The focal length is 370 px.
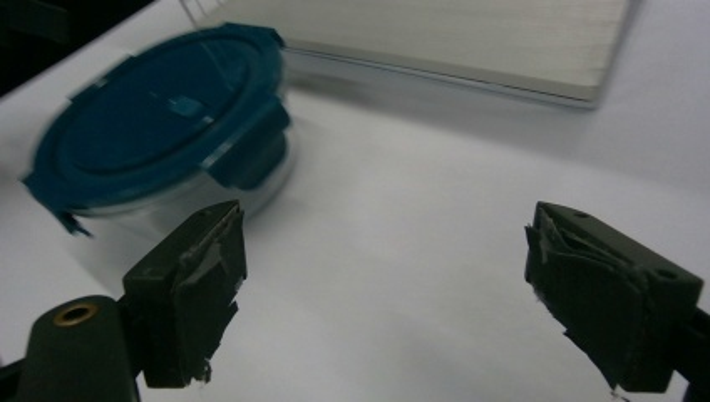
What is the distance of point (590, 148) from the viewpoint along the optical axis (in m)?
0.197

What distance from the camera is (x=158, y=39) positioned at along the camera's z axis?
42.7 cm

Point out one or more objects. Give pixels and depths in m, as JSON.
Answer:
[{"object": "lid", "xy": [158, 126], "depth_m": 0.185}]

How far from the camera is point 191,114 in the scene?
18.2 centimetres

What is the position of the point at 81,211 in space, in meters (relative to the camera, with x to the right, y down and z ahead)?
(-0.127, 0.005, 0.168)

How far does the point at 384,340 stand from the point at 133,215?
133mm

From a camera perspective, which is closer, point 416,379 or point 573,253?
point 573,253

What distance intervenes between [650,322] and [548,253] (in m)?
0.023

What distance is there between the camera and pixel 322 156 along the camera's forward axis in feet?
0.795

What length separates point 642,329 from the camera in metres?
0.063

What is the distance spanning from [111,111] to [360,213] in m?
0.155

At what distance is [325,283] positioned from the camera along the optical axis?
0.187 metres

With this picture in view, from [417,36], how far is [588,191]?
0.167m

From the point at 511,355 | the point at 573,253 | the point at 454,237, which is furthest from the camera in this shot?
the point at 454,237

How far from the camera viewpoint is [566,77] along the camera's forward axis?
0.212 metres

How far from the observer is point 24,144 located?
339 millimetres

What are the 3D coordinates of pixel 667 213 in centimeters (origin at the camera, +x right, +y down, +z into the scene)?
(14.4, 0.6, 16.7)

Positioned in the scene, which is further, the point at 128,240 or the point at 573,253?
the point at 128,240
